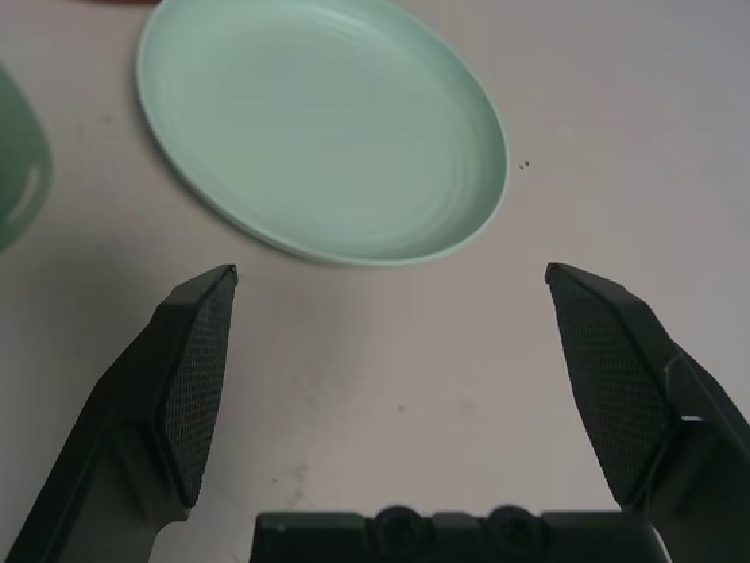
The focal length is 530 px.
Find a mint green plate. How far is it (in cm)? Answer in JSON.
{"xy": [323, 110], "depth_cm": 27.5}
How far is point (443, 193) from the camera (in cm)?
26.8
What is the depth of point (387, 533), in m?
0.06
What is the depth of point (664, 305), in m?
0.28
